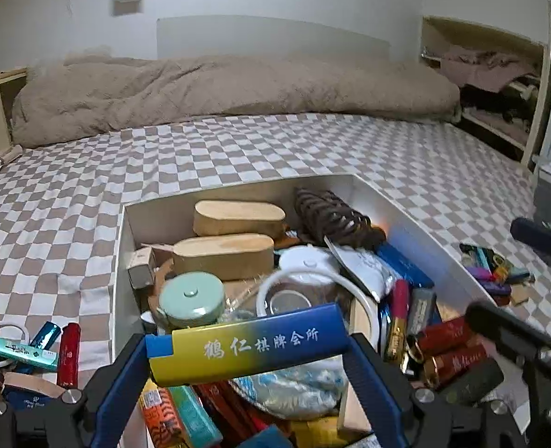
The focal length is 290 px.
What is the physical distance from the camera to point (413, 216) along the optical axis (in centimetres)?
49.5

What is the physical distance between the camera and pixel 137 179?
1.754ft

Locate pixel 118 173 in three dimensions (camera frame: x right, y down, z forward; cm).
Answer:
(-33.9, -12.2, 55.5)

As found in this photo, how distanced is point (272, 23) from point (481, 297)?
131.3 centimetres

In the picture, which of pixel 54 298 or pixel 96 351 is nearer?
pixel 96 351

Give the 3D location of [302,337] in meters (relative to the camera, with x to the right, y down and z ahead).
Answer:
(0.011, 0.043, 0.104)

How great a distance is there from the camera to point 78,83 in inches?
27.94

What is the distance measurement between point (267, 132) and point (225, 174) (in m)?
0.30

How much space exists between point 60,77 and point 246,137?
70.6 cm

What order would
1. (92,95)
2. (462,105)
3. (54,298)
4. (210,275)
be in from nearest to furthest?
(210,275)
(54,298)
(92,95)
(462,105)

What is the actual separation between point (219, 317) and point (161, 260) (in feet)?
0.35

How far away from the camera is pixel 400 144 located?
2.773ft

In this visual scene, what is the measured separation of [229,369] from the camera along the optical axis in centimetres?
9.4

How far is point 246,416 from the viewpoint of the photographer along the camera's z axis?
0.14 meters

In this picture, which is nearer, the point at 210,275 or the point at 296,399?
the point at 296,399

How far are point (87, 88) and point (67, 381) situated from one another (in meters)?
0.92

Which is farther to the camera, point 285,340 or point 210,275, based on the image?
point 210,275

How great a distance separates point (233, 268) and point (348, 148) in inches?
24.45

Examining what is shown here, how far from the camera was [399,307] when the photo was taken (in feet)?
0.62

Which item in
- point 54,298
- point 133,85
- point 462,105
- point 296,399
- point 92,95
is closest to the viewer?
point 296,399

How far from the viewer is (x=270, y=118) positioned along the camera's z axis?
3.073 feet

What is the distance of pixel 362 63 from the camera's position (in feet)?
3.68

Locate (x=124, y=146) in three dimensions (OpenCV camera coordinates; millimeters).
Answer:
(-402, -224, 684)
